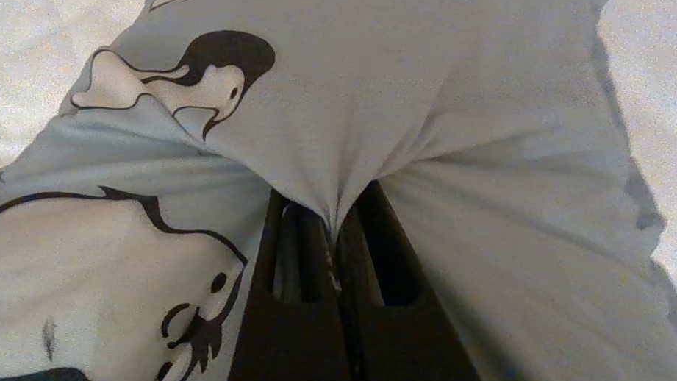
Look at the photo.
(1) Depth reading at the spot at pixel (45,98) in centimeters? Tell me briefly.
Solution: Roughly 50.0 cm from the viewpoint.
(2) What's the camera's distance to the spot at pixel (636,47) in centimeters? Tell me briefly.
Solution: Approximately 49.5 cm.
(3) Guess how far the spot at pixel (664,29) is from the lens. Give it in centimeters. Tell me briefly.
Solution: Approximately 49.8 cm.
